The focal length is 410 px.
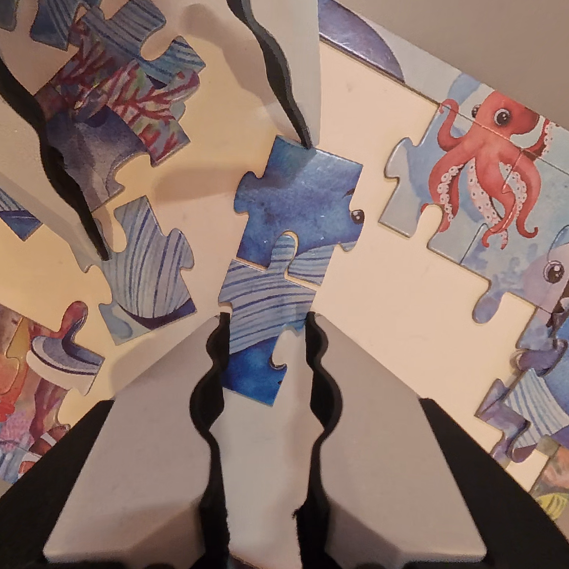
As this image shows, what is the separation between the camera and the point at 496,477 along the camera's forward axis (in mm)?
72

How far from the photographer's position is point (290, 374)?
0.15 metres

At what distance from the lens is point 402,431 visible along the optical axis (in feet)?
0.27

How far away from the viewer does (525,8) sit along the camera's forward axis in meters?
0.17

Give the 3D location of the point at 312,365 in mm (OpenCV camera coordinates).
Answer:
(9, 27, 125)

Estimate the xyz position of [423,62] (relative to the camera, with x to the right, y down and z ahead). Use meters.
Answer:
(0.050, -0.077, 0.168)

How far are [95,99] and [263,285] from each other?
0.302 ft

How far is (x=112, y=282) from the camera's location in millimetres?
155

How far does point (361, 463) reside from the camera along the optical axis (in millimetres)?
74

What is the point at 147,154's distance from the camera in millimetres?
161

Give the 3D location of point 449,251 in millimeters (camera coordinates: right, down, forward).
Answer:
(62, -9, 161)

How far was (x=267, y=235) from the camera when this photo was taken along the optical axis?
15.9 centimetres

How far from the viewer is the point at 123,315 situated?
15.4cm

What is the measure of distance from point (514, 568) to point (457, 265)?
0.395ft
